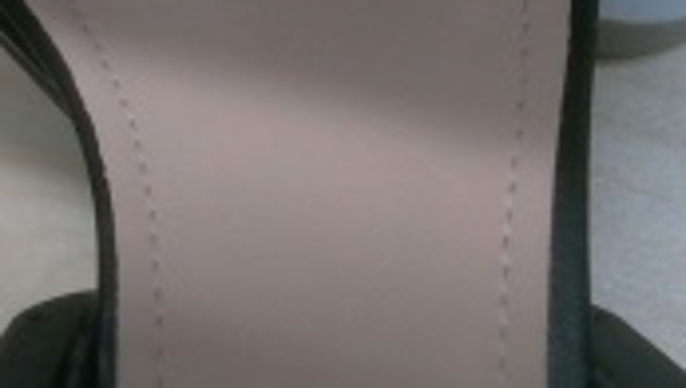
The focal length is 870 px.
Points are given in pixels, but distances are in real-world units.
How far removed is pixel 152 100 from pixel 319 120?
0.052 feet

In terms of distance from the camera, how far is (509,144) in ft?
0.274

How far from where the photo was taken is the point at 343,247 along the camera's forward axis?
0.263 ft

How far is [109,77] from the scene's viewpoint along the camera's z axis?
8.2 centimetres

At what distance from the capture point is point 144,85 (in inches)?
3.23

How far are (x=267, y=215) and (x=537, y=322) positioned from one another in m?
0.026

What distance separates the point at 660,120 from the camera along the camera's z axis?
0.136m

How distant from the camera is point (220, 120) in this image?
3.23 inches

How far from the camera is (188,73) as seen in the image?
83 millimetres

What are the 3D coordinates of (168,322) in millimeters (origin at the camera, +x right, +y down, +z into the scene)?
(-16, 12, 77)

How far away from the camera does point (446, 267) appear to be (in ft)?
0.265

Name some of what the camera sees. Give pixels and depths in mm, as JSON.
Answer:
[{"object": "black shoe", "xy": [323, 215], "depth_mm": 81}]

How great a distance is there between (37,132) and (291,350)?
83 millimetres

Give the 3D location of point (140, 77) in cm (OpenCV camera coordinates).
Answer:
(-1.9, -1.1, 8.2)
